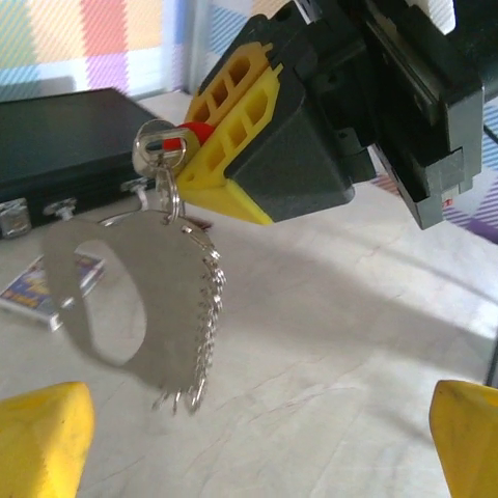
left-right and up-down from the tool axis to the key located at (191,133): 2.5 cm left, 4.5 cm up
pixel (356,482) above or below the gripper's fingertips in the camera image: below
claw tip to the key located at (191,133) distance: 10.0 cm
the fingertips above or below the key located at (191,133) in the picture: below
